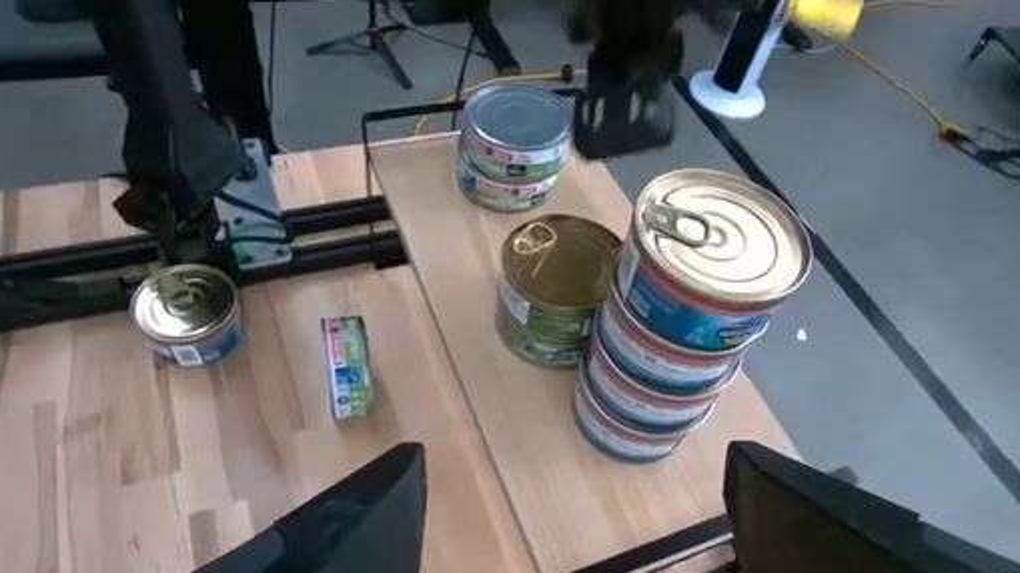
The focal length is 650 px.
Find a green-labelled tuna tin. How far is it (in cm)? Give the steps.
Position in the image: (562, 249)
Edges: (529, 359), (570, 217)
Size in the image = sqrt((570 - 529)^2 + (359 - 217)^2) = 148 px
Real size ≈ 10.1 cm
Distance = focal length * real size / size in the image = 650 * 10.1 / 148 = 44.4 cm
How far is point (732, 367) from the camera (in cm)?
34.6
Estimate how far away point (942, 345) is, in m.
1.963
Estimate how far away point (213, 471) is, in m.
0.523
